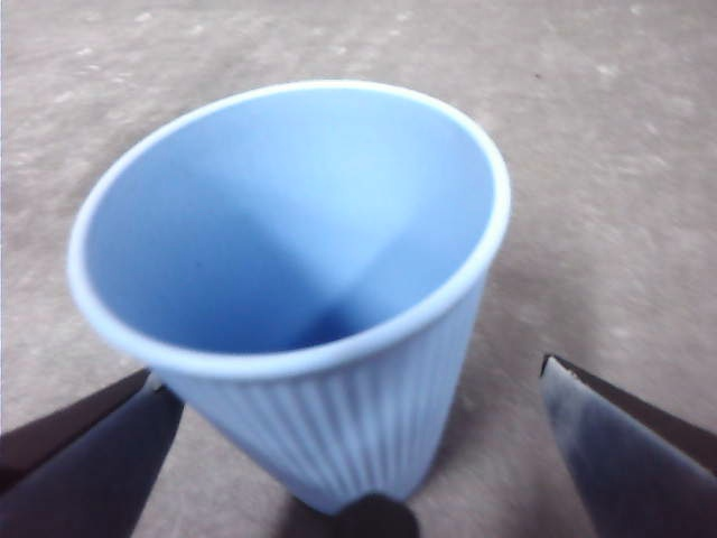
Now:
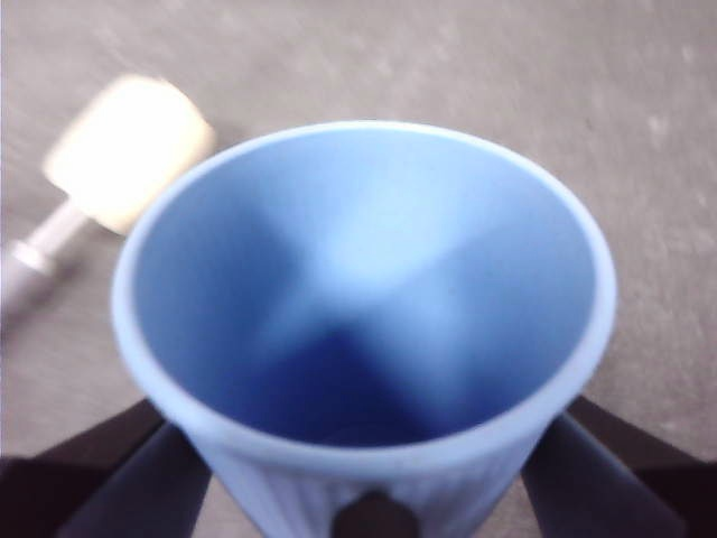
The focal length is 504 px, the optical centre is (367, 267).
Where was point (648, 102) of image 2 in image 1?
[597, 52]
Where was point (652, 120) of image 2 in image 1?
[601, 66]
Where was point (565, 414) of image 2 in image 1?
on the gripper
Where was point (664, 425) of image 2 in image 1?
[616, 331]
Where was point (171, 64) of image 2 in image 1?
[141, 69]
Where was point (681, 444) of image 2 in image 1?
[633, 346]
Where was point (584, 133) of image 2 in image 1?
[533, 85]
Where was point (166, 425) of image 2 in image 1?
on the gripper
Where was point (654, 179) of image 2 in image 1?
[603, 116]
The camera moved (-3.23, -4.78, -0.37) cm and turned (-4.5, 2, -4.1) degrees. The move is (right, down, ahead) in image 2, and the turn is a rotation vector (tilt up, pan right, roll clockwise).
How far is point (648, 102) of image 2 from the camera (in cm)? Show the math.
In image 1: (597, 52)
Lens distortion: small
With the camera's turn undone = (597, 52) rotated by (4.5, -2, 4.1) degrees = (600, 24)
Parallax in y = 24 - 102 = -78 px
Pixels from centre = 24 - 267 = -243 px
Depth = (focal length * move down - pixels from centre * move ahead) / parallax = (504 * (-4.78) - (-243) * (-0.37)) / (-78) = (-2409.12 - 89.91) / (-78) = -2499.03 / (-78) = 32.0 cm
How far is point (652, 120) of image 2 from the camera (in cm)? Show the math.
In image 1: (601, 66)
Lens distortion: small
With the camera's turn undone = (601, 66) rotated by (4.5, -2, 4.1) degrees = (603, 40)
Parallax in y = 40 - 120 = -80 px
Pixels from centre = 40 - 267 = -227 px
Depth = (focal length * move down - pixels from centre * move ahead) / parallax = (504 * (-4.78) - (-227) * (-0.37)) / (-80) = (-2409.12 - 83.99) / (-80) = -2493.11 / (-80) = 31.2 cm
